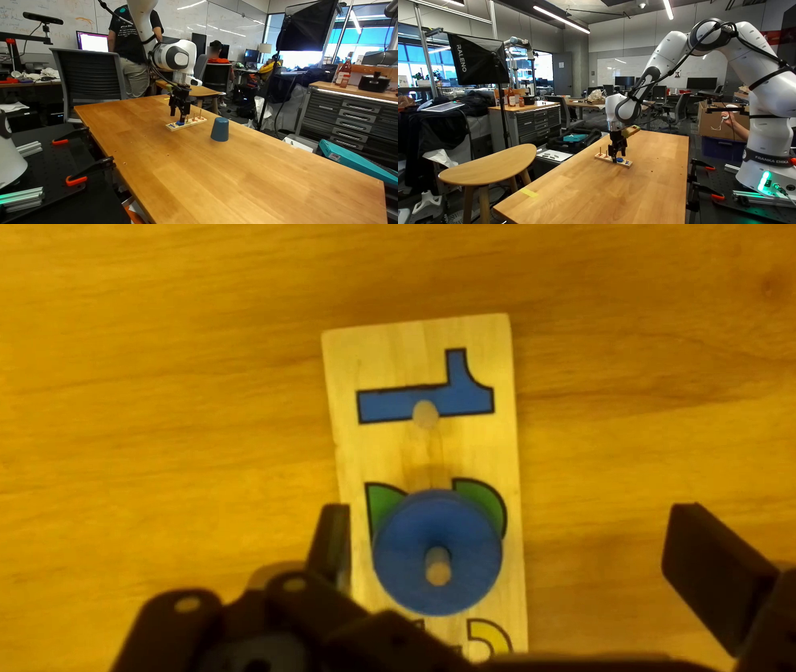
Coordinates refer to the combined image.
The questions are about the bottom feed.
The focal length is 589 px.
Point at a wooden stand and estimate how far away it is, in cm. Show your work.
Location: (373, 360)
Edges: (341, 501), (520, 483)
Size in pixels = sqrt((520 - 341)^2 + (501 - 483)^2) = 180 px
Actual size ≈ 5.5 cm
Distance = focal length * actual size / size in pixels = 589 * 5.5 / 180 = 18.0 cm
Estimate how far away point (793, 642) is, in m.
0.09
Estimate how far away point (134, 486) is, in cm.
18.8
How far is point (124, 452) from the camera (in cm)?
18.6
